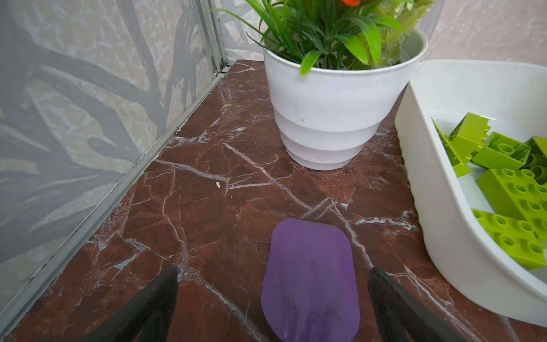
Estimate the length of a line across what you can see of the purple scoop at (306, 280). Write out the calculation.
Actual size ≈ 6.8 cm
Edge pixels: (263, 280), (355, 280)
Size in pixels = 355 − 263 = 92 px
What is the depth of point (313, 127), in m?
0.161
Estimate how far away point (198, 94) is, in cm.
42.6
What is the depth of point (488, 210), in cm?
18.1
